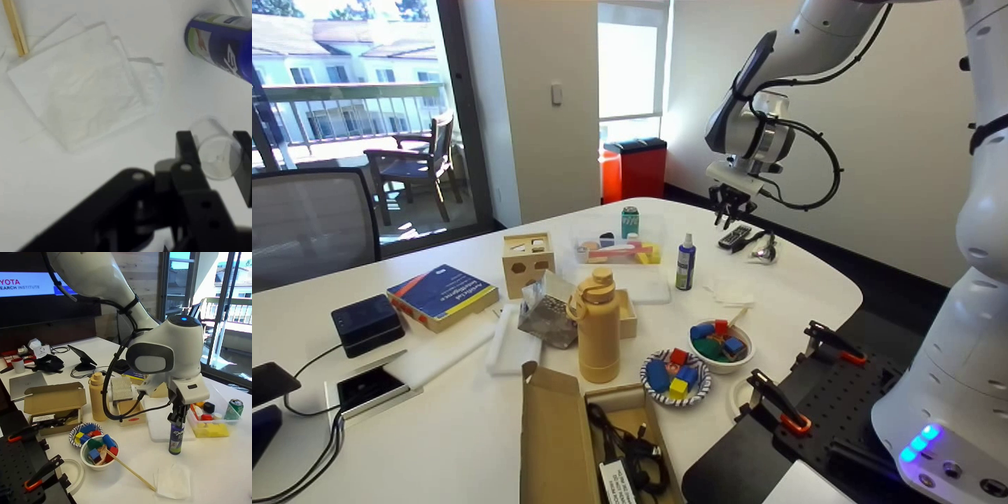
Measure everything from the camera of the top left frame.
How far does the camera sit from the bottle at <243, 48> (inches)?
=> 9.5 inches.
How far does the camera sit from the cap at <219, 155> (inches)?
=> 6.2 inches.
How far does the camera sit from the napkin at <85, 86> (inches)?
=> 14.4 inches.
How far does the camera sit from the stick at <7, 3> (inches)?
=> 12.3 inches.
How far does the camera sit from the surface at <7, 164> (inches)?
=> 15.5 inches.
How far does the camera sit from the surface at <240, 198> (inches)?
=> 18.3 inches.
